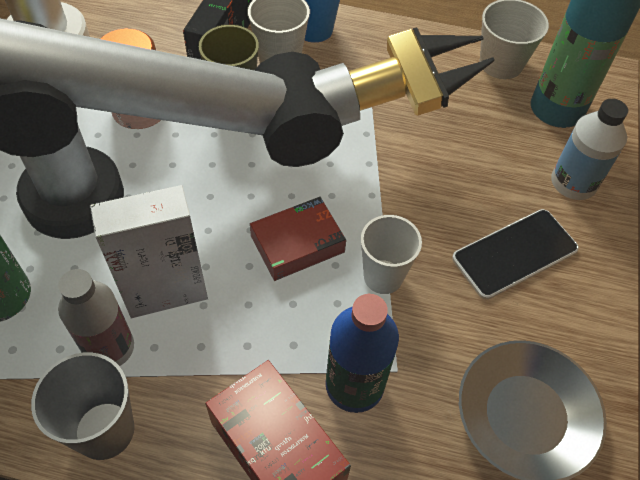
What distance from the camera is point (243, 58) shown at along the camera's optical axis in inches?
35.97

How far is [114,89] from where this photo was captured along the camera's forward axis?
2.284 ft

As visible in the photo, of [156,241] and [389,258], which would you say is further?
[389,258]

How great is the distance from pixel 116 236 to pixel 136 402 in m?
0.191

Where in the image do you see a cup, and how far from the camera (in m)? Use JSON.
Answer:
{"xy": [85, 405], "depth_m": 0.716}

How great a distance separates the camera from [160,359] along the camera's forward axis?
760 mm

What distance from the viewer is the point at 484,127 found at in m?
0.956

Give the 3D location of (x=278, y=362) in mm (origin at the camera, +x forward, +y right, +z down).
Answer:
(762, -45, 132)

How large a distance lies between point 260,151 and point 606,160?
0.422 metres

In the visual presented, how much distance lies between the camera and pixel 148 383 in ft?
2.453

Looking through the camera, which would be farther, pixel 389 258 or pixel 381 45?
pixel 381 45

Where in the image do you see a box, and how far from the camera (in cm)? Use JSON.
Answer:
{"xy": [150, 250], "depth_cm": 68.7}

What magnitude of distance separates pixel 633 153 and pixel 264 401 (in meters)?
0.600

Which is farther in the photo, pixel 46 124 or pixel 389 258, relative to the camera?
pixel 389 258

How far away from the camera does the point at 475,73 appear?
82.9 centimetres

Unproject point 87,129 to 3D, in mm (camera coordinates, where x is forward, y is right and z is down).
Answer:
(929, -304, -145)

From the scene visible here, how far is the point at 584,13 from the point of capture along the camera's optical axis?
81.7 cm

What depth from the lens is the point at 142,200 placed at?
2.186 ft

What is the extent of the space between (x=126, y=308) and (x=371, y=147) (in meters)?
0.371
